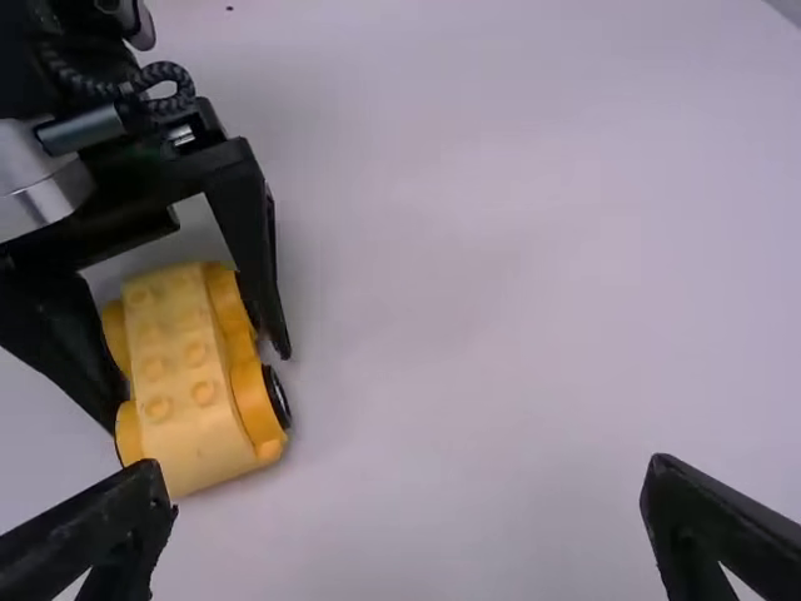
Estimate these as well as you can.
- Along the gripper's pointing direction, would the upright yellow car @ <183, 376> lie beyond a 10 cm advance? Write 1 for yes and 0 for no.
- 0
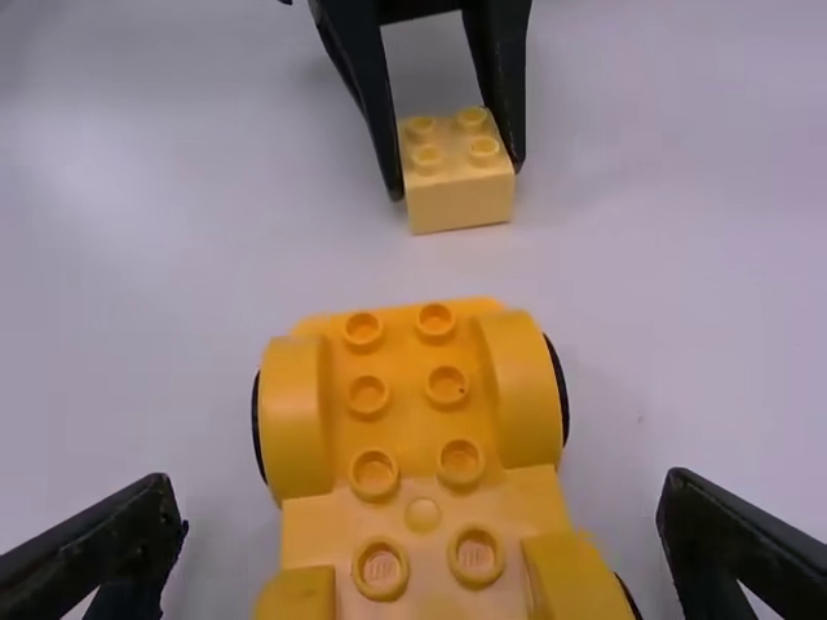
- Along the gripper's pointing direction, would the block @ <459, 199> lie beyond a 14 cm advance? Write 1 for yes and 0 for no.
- 0
